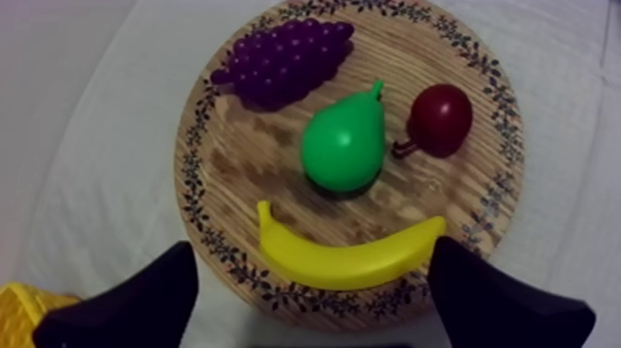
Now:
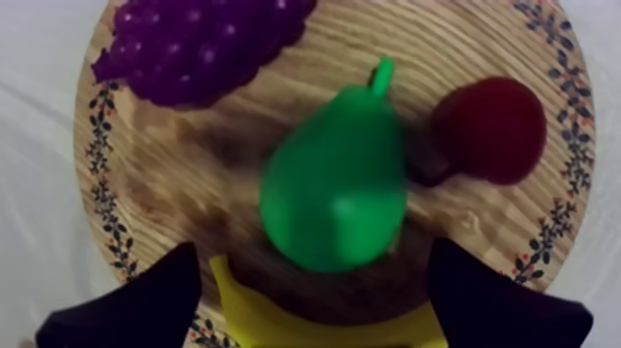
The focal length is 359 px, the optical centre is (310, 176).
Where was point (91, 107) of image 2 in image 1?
[197, 104]
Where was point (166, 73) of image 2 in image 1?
[259, 76]
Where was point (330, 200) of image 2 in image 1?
[338, 128]
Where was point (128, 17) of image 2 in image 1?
[242, 44]
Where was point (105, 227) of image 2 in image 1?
[186, 181]
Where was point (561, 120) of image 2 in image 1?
[494, 118]
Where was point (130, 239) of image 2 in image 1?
[203, 190]
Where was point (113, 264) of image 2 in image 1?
[183, 208]
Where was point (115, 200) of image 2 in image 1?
[199, 163]
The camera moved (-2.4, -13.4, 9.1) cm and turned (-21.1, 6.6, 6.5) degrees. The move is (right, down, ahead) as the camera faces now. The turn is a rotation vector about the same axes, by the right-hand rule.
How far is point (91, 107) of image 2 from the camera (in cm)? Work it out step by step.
Match in image 1: (197, 104)
Lens distortion: too large to triangulate
Depth ≈ 20.2 cm
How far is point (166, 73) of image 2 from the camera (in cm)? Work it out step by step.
Match in image 1: (259, 76)
Lens distortion: too large to triangulate
Depth ≈ 15.5 cm
